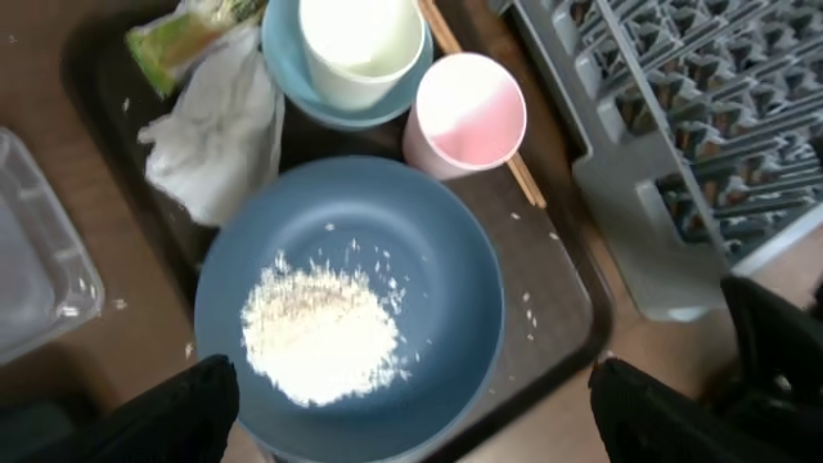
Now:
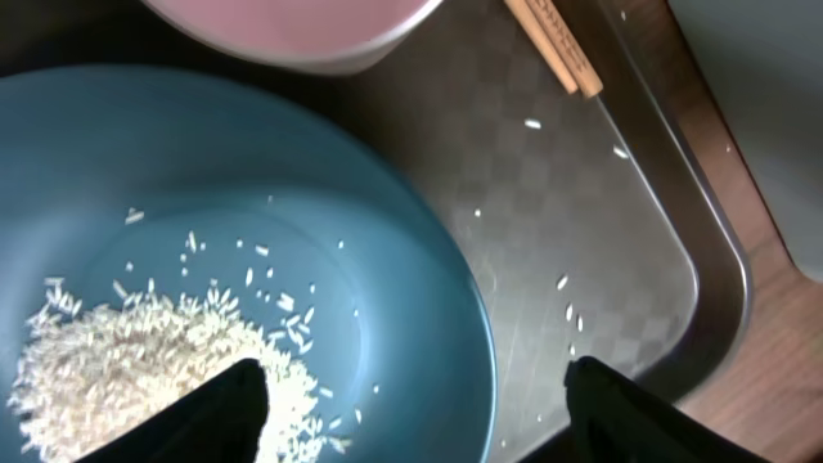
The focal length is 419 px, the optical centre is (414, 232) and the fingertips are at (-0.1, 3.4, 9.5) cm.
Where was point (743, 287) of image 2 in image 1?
[613, 311]
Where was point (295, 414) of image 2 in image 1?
[385, 349]
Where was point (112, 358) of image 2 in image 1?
[302, 298]
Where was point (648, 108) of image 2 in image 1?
[566, 218]
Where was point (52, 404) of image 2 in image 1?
[262, 319]
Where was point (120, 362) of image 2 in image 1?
[307, 300]
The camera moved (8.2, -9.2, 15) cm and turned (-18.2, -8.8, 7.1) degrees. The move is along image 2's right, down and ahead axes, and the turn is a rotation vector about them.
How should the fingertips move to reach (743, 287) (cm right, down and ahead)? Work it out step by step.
Same point in image 1: (613, 311)
Lens distortion: small
Without the rotation = (613, 311) rotated by (18.2, 8.8, -7.1) degrees = (700, 146)
Parallax in y = 146 − 287 = -141 px
Pixels from centre = 146 − 232 = -86 px
Depth = (focal length × move down − pixels from centre × move ahead) / parallax = (419 × (-9.2) − (-86) × 15) / (-141) = (-3854.8 − (-1290)) / (-141) = -2564.8 / (-141) = 18.2 cm
Right of the camera ≈ 14.5 cm
Down from the camera ≈ 2.4 cm
From the fingertips = (right, down, depth) − fingertips = (14.5, 2.4, 18.2) − (-0.1, 3.4, 9.5) = (14.6, -1.0, 8.7) cm
Would closing now pinch that exact spot? no
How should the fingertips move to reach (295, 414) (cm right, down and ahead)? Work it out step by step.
Same point in image 1: (385, 349)
Lens distortion: small
Without the rotation = (385, 349) rotated by (18.2, 8.8, -7.1) degrees = (456, 212)
Parallax in y = 212 − 414 = -202 px
Pixels from centre = 212 − 232 = -20 px
Depth = (focal length × move down − pixels from centre × move ahead) / parallax = (419 × (-9.2) − (-20) × 15) / (-202) = (-3854.8 − (-300)) / (-202) = -3554.8 / (-202) = 17.6 cm
Right of the camera = (x − centre x) × depth / focal length = (295 − 414) × 17.6 / 419 = -5.0 cm
Down from the camera = (y − centre y) × depth / focal length = (414 − 232) × 17.6 / 419 = 7.6 cm
From the fingertips = (right, down, depth) − fingertips = (-5.0, 7.6, 17.6) − (-0.1, 3.4, 9.5) = (-4.9, 4.2, 8.1) cm
Would closing now pinch that exact spot? no
